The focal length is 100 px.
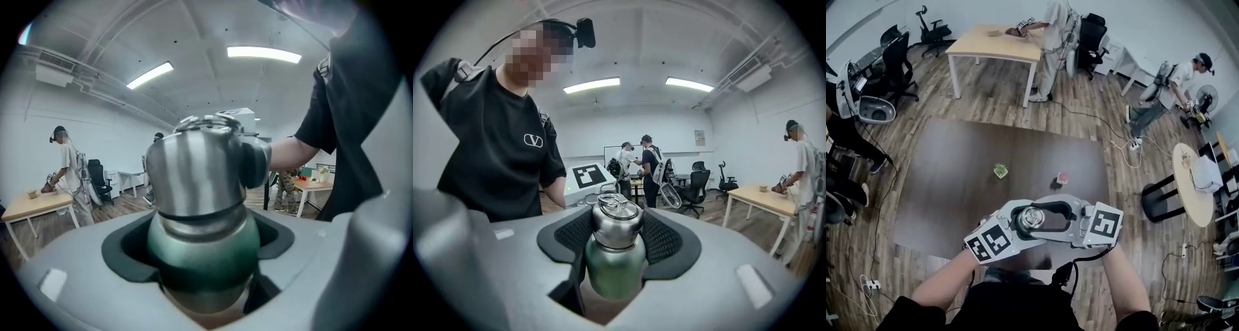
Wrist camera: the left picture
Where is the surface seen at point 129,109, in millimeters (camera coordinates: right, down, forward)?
(-2386, -1766, 2419)

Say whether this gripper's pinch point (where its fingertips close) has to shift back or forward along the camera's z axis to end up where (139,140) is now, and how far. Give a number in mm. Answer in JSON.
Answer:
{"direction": "forward", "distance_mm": 3296}

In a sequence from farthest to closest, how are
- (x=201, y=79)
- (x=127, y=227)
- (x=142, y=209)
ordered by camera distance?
(x=201, y=79), (x=142, y=209), (x=127, y=227)

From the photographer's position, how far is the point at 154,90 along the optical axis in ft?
9.701

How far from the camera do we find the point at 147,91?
290.2cm

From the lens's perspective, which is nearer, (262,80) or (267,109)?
(262,80)

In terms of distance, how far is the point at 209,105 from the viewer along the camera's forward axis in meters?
4.449

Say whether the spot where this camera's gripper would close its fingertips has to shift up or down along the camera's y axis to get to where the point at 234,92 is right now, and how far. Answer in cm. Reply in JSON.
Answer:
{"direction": "up", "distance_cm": 290.1}

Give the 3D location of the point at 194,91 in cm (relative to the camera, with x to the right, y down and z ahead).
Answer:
(-38.5, -284.3, 328.9)

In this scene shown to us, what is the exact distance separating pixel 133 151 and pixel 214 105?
420.7 cm

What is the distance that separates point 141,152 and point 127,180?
1209 mm

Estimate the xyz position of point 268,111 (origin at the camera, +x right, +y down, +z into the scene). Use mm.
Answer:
(3369, -2744, 4180)

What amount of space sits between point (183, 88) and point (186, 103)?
1.115m

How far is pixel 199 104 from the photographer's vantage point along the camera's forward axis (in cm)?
439.6

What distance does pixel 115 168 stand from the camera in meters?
2.489

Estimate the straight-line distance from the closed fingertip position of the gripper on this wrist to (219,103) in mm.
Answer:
5080

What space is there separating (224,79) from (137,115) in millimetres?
3431

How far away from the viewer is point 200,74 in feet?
7.819

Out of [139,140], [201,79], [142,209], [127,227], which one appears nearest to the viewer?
[127,227]

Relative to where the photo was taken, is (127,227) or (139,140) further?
(139,140)

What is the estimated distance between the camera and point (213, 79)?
8.618ft

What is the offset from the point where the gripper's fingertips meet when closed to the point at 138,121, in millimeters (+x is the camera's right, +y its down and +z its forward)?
(-2606, -1711, 3116)

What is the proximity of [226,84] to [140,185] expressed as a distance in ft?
16.600

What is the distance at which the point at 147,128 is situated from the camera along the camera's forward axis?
372.0 centimetres

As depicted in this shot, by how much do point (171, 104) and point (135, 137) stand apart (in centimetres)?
241.4

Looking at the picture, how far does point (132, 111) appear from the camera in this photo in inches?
103.20
